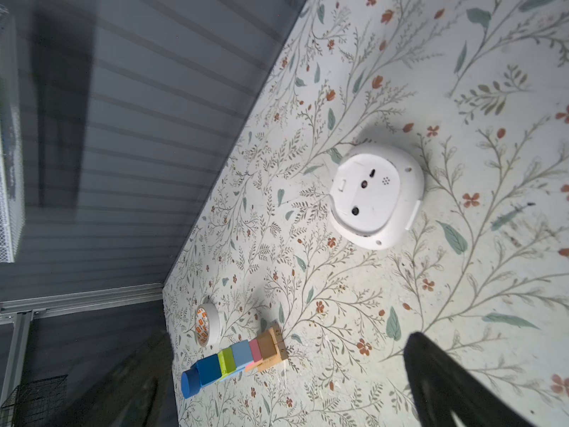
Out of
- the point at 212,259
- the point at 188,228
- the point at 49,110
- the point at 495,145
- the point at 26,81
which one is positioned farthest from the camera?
the point at 188,228

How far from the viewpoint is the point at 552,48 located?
0.18 meters

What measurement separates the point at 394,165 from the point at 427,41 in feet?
0.47

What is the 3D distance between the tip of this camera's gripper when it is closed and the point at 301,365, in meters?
0.32

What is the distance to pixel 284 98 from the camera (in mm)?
434

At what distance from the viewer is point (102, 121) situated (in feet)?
1.48

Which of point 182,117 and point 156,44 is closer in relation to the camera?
point 156,44

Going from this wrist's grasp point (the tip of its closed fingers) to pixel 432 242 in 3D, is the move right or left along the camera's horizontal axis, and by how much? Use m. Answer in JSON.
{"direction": "right", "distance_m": 0.150}

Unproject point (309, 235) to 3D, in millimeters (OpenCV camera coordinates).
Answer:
(39, 31, 370)

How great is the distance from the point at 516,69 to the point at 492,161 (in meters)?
0.07

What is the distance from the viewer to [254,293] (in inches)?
18.61

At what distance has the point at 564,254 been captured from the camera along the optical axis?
0.17 m

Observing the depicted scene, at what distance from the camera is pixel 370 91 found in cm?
30.3

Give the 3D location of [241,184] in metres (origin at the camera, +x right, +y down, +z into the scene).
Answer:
(-0.096, -0.060, 0.532)

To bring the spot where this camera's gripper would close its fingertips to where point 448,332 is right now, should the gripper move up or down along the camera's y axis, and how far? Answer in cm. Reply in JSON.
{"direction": "down", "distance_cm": 5.7}

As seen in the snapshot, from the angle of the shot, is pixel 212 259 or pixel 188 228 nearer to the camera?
pixel 212 259

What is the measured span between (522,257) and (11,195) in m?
0.65

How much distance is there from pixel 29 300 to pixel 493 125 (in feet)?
3.75

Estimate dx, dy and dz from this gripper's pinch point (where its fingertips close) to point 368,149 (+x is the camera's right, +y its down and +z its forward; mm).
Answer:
(89, -112, 156)

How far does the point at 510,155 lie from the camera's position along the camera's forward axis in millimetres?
198

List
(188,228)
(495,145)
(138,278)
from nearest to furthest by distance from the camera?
1. (495,145)
2. (188,228)
3. (138,278)

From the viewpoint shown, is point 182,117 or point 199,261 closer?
point 182,117

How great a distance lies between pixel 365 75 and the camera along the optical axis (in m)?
0.31

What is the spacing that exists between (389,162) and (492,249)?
0.368ft

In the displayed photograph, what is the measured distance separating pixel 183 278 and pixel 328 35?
721mm

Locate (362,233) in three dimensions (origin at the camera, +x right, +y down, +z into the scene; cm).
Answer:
(8.3, 2.0, 25.3)

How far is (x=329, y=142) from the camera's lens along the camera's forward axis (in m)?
0.35
